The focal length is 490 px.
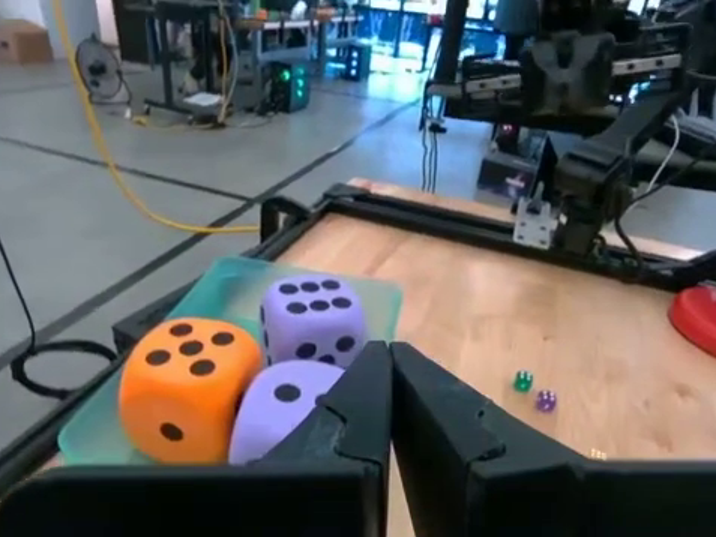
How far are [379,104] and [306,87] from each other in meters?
0.827

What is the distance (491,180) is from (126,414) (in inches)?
130.92

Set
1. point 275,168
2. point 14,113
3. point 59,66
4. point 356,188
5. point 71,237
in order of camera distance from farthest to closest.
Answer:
point 59,66, point 14,113, point 275,168, point 71,237, point 356,188

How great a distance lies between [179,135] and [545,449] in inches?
165.88

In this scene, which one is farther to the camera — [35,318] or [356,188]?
[35,318]

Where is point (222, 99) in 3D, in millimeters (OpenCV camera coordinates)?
(-1210, -1508, 4304)

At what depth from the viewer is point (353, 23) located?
5.565 meters

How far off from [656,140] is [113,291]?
1888 millimetres

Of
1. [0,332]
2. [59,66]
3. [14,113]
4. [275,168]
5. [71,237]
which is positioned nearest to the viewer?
[0,332]

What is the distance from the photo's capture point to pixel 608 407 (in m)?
0.447

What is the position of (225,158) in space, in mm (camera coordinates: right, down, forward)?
(-960, -799, 3495)

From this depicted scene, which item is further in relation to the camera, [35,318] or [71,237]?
[71,237]

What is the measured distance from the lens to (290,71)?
15.117 feet

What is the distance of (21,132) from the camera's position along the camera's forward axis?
352.8cm

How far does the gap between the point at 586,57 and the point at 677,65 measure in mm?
84

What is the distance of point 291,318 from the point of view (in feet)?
1.233

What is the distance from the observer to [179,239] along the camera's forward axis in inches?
93.05

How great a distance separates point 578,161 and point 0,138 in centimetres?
405.1

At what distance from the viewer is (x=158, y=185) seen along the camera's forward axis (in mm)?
2929

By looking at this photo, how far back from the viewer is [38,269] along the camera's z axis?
2.006 m

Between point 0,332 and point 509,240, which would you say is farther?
point 0,332

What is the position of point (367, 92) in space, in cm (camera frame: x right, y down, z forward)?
(9.7, -199.3, 550.9)

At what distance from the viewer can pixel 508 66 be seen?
46.9 cm
